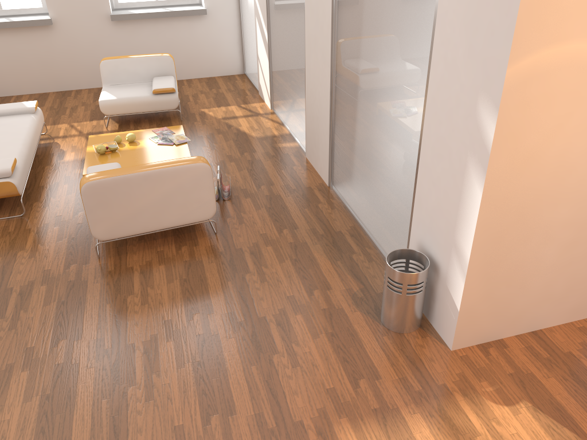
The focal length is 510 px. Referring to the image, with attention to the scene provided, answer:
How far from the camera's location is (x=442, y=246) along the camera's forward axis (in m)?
2.84

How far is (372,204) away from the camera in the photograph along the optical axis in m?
3.77

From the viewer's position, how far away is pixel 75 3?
6.93 metres

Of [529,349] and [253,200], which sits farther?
[253,200]

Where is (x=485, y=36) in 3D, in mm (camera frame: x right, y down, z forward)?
(827, -792, 2192)

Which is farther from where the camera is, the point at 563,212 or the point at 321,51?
the point at 321,51

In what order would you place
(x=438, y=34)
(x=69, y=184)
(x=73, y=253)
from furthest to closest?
(x=69, y=184) → (x=73, y=253) → (x=438, y=34)

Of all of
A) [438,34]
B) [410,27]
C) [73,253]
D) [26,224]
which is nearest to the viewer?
[438,34]

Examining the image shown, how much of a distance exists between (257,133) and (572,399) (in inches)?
166

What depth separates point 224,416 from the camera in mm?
2571

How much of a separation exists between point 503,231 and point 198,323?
1.85 meters

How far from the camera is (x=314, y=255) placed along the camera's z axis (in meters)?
3.76

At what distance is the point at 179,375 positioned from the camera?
2.81 meters

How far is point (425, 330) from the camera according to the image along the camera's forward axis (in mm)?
3068

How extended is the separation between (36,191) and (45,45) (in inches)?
133

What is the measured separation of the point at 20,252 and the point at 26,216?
0.58 metres

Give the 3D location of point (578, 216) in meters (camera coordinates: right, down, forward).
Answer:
(1.49, -0.02, 2.66)

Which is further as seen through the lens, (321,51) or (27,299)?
(321,51)

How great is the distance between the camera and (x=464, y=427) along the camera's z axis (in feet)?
8.17

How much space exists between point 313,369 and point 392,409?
0.48 m

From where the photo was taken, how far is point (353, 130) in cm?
392

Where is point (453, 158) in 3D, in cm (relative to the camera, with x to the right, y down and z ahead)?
(81, -31, 258)

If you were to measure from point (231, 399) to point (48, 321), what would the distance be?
1367 millimetres
